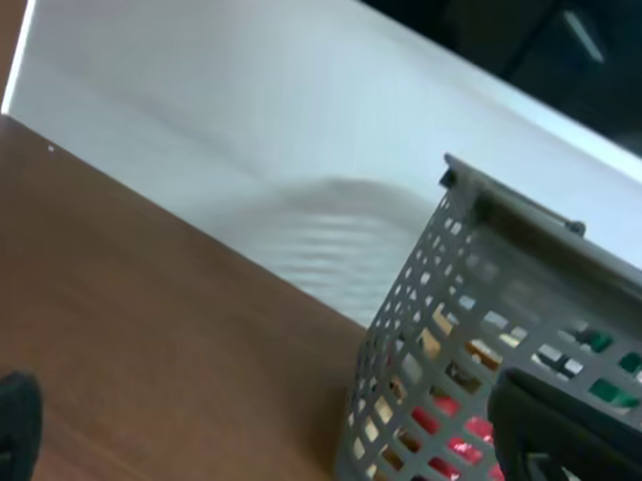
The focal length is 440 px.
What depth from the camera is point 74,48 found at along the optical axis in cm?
60.7

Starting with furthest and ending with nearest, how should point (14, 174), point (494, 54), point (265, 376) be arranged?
point (494, 54), point (14, 174), point (265, 376)

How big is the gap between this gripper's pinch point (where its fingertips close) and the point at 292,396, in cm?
37.7

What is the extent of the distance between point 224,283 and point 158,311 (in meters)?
0.127

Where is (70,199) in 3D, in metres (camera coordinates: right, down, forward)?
(-0.326, -0.053, 0.536)

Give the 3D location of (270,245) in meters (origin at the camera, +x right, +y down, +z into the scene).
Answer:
(-0.077, 0.007, 0.657)

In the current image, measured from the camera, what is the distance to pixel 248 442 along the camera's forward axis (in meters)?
0.368

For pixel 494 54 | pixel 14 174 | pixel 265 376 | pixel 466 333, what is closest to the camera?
pixel 466 333

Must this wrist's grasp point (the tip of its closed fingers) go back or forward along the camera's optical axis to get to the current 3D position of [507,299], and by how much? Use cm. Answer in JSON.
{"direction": "forward", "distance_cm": 18.0}

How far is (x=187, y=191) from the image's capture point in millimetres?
648

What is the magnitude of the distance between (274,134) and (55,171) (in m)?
0.315

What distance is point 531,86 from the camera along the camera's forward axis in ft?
1.924

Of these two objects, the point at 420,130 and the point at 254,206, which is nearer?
the point at 420,130

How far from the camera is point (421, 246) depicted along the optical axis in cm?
45.9

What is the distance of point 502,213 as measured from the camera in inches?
10.61

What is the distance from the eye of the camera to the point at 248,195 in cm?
63.8

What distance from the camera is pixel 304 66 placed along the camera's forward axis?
1.902ft

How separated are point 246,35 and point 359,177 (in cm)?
24.5

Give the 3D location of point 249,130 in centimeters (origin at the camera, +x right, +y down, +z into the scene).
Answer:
(-10.3, -15.7, 61.2)

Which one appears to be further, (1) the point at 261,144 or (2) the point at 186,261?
(1) the point at 261,144

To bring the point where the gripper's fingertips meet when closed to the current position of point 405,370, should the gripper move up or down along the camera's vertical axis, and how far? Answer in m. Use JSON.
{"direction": "down", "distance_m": 0.062}

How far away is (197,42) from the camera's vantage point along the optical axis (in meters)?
0.586

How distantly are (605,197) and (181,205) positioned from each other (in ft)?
1.905

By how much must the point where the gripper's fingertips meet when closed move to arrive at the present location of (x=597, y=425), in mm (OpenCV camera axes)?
(51, -6, -27)

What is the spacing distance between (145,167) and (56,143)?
156 mm

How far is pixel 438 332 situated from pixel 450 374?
30mm

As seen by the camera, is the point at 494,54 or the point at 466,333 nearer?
the point at 466,333
